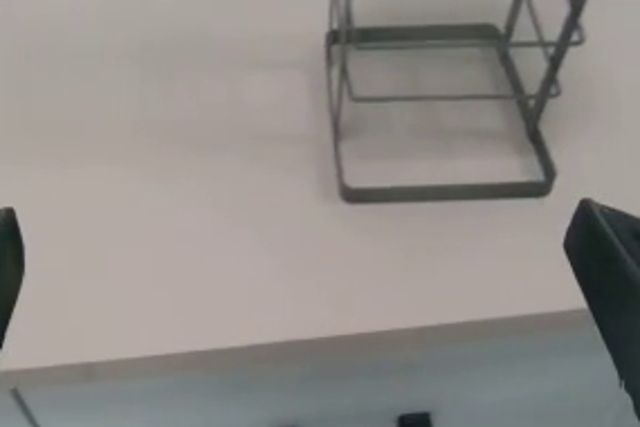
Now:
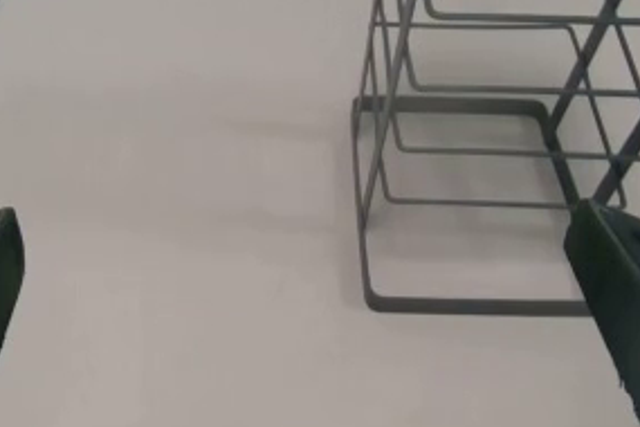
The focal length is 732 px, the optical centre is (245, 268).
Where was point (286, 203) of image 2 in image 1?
[268, 121]
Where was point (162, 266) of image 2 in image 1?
[162, 176]
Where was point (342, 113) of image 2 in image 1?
[316, 46]
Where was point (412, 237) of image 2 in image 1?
[381, 141]
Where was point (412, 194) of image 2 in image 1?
[377, 98]
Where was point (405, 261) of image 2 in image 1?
[376, 161]
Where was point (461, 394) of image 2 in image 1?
[424, 260]
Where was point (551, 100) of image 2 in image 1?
[502, 19]
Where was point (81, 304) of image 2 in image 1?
[93, 210]
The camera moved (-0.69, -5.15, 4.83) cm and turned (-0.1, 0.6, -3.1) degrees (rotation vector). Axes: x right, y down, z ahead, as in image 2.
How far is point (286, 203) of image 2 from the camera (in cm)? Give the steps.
In image 1: (268, 121)
Lens distortion: small
Corrected for the turn = (268, 121) rotated by (0.1, -0.6, 3.1) degrees = (268, 121)
Shift in y = 121 - 203 = -82 px
Pixels from centre = 121 - 268 = -147 px
Depth = (focal length * move down - pixels from centre * move ahead) / shift = (732 * (-5.15) - (-147) * 4.83) / (-82) = (-3769.8 - (-710.01)) / (-82) = -3059.79 / (-82) = 37.3 cm
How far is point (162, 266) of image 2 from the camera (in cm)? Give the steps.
In image 1: (162, 176)
Lens distortion: small
Corrected for the turn = (162, 176) rotated by (0.1, -0.6, 3.1) degrees = (159, 170)
Shift in y = 170 - 266 = -96 px
Pixels from centre = 170 - 268 = -98 px
Depth = (focal length * move down - pixels from centre * move ahead) / shift = (732 * (-5.15) - (-98) * 4.83) / (-96) = (-3769.8 - (-473.34)) / (-96) = -3296.46 / (-96) = 34.3 cm
